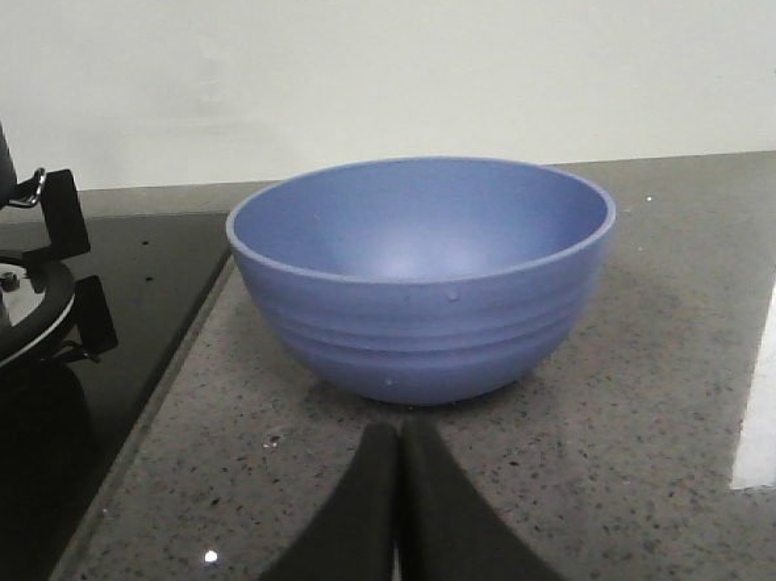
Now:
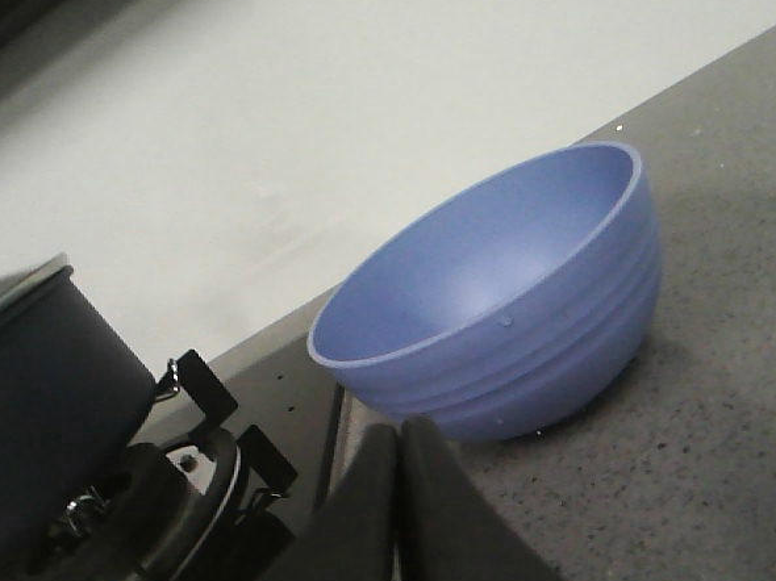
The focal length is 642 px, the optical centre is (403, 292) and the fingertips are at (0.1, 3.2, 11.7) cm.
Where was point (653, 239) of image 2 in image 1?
[590, 287]
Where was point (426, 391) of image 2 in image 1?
[342, 324]
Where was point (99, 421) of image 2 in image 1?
out of view
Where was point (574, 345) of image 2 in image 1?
[492, 343]
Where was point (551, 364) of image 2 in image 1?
[464, 352]
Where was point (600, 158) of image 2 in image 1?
[574, 194]
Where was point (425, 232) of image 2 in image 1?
[375, 176]
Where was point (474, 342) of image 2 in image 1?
[413, 300]
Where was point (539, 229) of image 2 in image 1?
[481, 230]
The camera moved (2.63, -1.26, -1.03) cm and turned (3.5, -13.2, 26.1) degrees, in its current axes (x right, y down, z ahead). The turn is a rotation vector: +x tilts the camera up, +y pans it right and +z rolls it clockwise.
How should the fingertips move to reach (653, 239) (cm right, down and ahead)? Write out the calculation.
Same point in image 1: (590, 287)
Lens distortion: small
Corrected for the turn = (590, 287) rotated by (-3.5, 13.2, -26.1) degrees = (744, 201)
Parallax in x = 744 - 653 = 91 px
Pixels from centre = 744 - 403 = 341 px
Depth = (focal length × move right - pixels from centre × move ahead) / parallax = (642 × 2.63 - 341 × (-1.03)) / 91 = (1688.46 - (-351.23)) / 91 = 2039.69 / 91 = 22.4 cm
Right of the camera = (x - centre x) × depth / focal length = (653 - 403) × 22.4 / 642 = 8.7 cm
Down from the camera = (y - centre y) × depth / focal length = (239 - 292) × 22.4 / 642 = -1.8 cm
Offset = (right, down, depth) - fingertips = (8.7, -1.8, 22.4) - (0.1, 3.2, 11.7) = (8.6, -5.0, 10.7) cm
Is that point where the fingertips would close? no
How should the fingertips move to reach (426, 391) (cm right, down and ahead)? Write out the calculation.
Same point in image 1: (342, 324)
Lens distortion: small
Corrected for the turn = (342, 324) rotated by (-3.5, 13.2, -26.1) degrees = (515, 353)
Parallax in x = 515 - 426 = 89 px
Pixels from centre = 515 - 403 = 112 px
Depth = (focal length × move right - pixels from centre × move ahead) / parallax = (642 × 2.63 - 112 × (-1.03)) / 89 = (1688.46 - (-115.36)) / 89 = 1803.82 / 89 = 20.3 cm
Right of the camera = (x - centre x) × depth / focal length = (426 - 403) × 20.3 / 642 = 0.7 cm
Down from the camera = (y - centre y) × depth / focal length = (391 - 292) × 20.3 / 642 = 3.1 cm
Offset = (right, down, depth) - fingertips = (0.7, 3.1, 20.3) - (0.1, 3.2, 11.7) = (0.6, -0.1, 8.6) cm
Is that point where the fingertips would close? no
